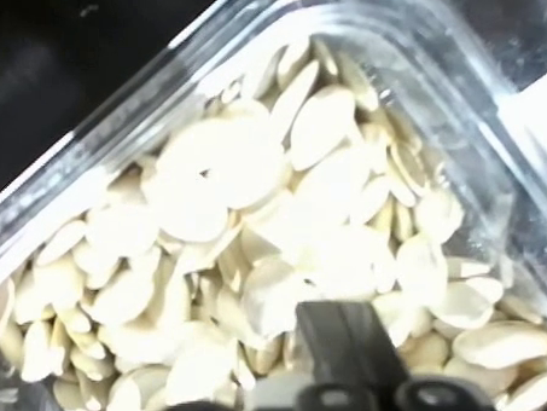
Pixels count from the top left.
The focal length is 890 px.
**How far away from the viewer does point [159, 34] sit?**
about 22.2cm

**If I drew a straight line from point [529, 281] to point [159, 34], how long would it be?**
about 10.6cm

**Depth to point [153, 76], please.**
about 16.1cm

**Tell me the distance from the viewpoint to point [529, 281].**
about 21.0cm

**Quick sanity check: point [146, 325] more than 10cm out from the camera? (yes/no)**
yes

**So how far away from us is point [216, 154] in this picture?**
about 18.6cm

